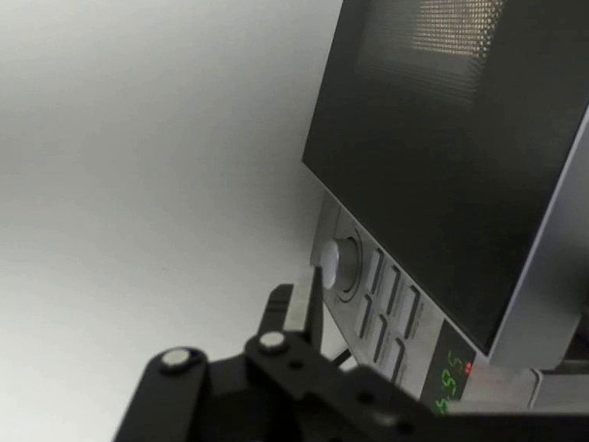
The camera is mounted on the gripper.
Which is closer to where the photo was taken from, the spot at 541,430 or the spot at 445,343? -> The spot at 541,430
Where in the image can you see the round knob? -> 339,264
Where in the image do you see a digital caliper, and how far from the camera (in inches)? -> Not in view
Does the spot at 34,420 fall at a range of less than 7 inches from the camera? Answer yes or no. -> No
